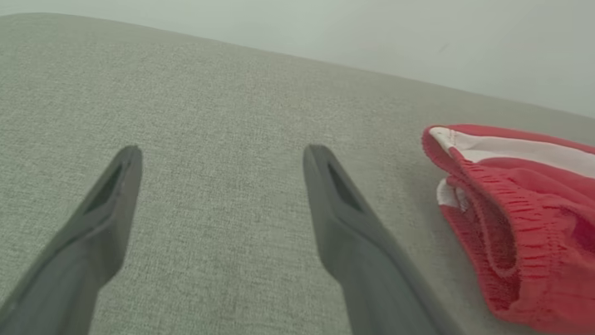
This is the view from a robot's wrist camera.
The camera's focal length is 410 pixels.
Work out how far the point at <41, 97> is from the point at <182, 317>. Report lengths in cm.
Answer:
20.8 cm
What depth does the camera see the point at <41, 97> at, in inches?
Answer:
10.8 in
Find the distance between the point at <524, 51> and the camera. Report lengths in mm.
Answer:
667 mm
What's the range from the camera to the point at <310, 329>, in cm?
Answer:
19.8 cm
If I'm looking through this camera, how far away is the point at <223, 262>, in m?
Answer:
0.210 m
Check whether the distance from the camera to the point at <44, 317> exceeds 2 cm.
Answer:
Yep
